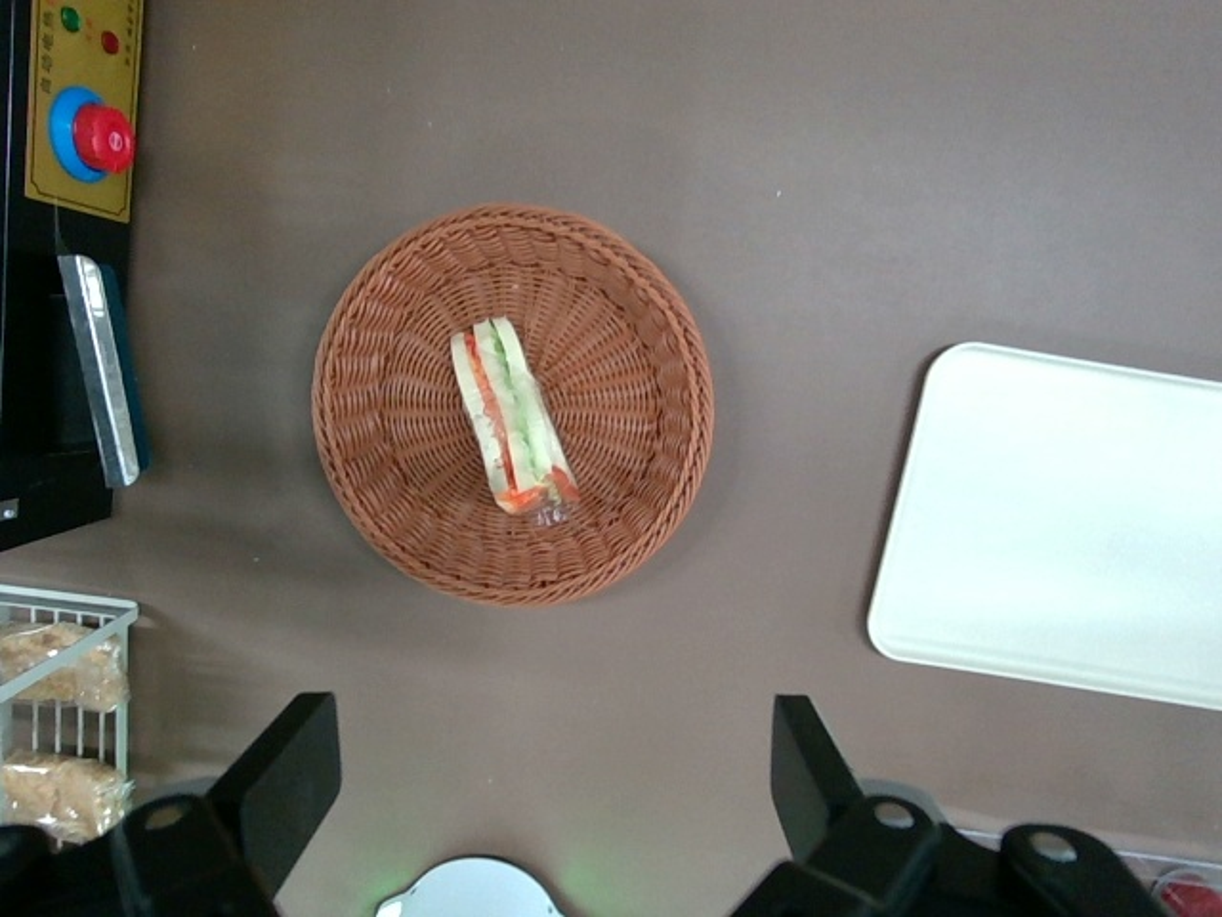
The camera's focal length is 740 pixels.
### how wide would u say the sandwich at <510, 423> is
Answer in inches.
~2.0 inches.

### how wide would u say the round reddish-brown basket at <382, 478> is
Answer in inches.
~11.6 inches.

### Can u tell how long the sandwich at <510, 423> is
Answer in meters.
~0.156 meters.

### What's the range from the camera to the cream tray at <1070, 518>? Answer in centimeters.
~59.7 centimeters.

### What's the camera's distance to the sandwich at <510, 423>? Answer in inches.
~20.0 inches.

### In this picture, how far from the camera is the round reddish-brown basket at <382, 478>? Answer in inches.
~22.8 inches.

